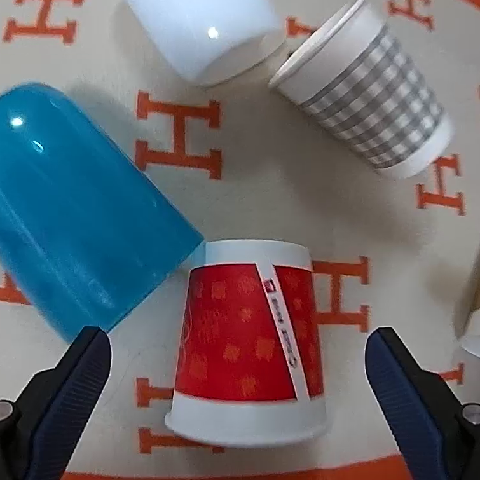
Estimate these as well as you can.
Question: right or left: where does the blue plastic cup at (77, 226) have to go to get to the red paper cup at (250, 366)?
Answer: right

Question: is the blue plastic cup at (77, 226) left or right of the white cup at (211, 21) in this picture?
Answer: left

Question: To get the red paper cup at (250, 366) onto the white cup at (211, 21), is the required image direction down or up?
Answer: up

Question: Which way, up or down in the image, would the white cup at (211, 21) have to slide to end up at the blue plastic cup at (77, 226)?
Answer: down

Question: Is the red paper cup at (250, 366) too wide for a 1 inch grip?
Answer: yes

